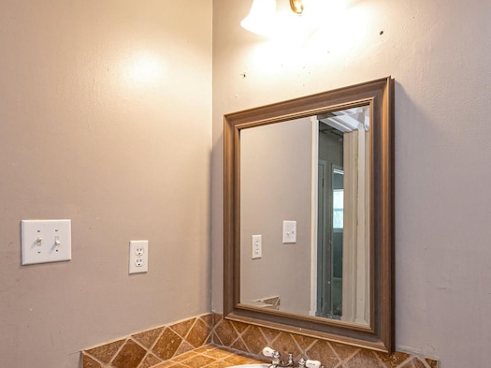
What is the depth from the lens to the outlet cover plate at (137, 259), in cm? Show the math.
Edges: (138, 239), (138, 273)
Actual size parallel to the image plane ≈ 11.8 cm
Apparent size = 273 − 239 = 34 px
Focal length ≈ 380 px
Depth = focal length × actual size / apparent size = 380 × 11.8 / 34 = 131.9 cm
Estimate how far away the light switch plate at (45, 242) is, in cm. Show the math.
Edges: (20, 242), (71, 242)
Actual size parallel to the image plane ≈ 14.3 cm
Apparent size = 71 − 20 = 51 px
Depth = focal length × actual size / apparent size = 380 × 14.3 / 51 = 106.5 cm
